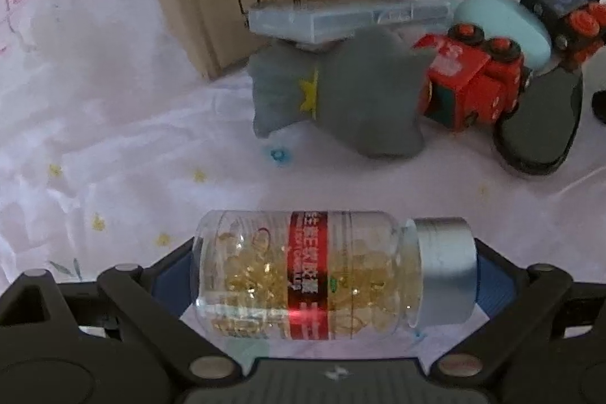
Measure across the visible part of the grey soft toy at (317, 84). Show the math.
Physical size ≈ 6.9 cm
Edge pixels: (251, 76), (421, 98)
Apparent size = sqrt((421 - 251)^2 + (98 - 76)^2) = 171 px
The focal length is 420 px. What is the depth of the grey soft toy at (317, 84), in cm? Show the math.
Distance from the camera = focal length * physical size / apparent size = 420 * 6.9 / 171 = 16.9 cm
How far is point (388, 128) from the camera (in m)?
0.17
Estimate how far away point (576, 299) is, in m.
0.08
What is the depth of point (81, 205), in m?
0.17
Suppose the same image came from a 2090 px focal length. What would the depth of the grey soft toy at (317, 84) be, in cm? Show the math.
Distance from the camera = focal length * physical size / apparent size = 2090 * 6.9 / 171 = 84.3 cm
